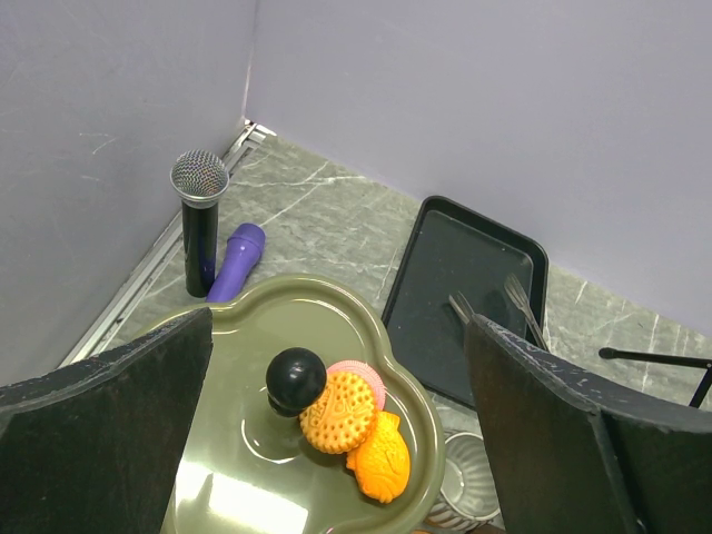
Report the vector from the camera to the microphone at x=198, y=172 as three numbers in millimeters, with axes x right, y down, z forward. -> (-142, -88, 395)
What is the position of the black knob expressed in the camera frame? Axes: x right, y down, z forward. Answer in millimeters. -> (-28, 48, 202)
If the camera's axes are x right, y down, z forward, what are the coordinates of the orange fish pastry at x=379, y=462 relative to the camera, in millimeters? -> (14, 110, 249)
